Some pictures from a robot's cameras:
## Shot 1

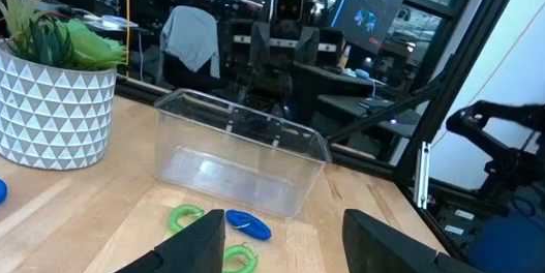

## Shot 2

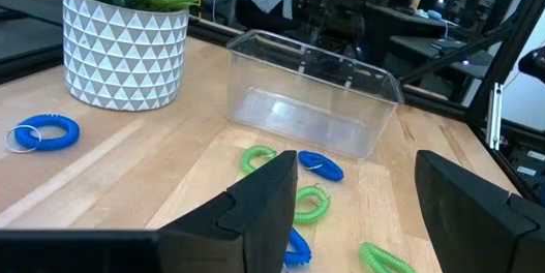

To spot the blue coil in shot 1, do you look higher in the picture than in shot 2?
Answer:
no
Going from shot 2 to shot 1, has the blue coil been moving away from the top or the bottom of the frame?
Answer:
the top
